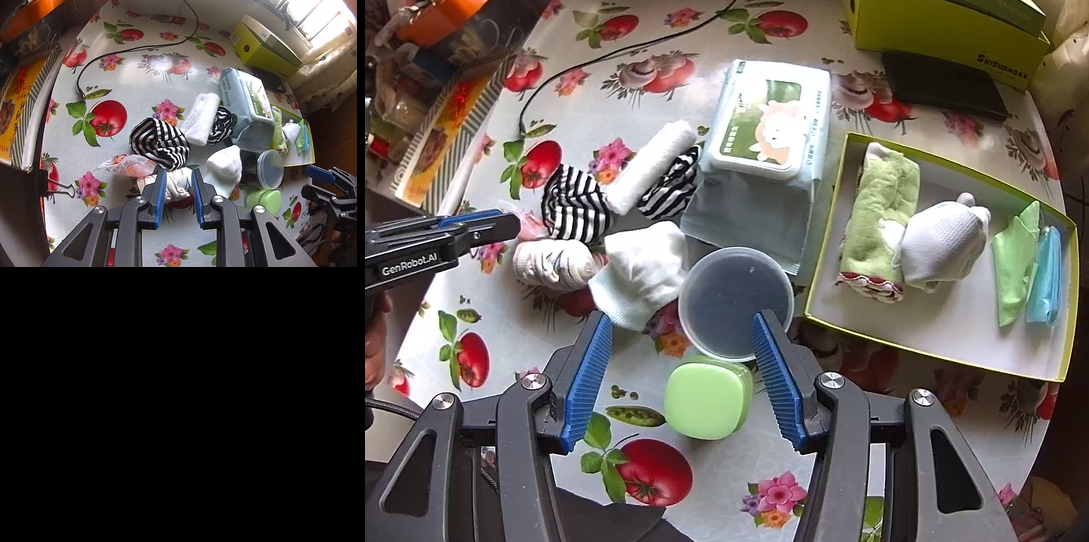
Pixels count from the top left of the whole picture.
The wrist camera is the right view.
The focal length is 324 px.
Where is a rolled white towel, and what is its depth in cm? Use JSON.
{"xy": [652, 168], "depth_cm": 27.6}
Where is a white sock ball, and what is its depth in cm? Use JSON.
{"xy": [943, 239], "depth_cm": 16.2}
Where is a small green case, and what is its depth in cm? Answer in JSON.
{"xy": [707, 400], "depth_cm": 17.3}
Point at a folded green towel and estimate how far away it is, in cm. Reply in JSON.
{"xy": [883, 219], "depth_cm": 19.7}
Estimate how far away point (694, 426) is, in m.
0.169
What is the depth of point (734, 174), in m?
0.215
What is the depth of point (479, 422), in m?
0.059
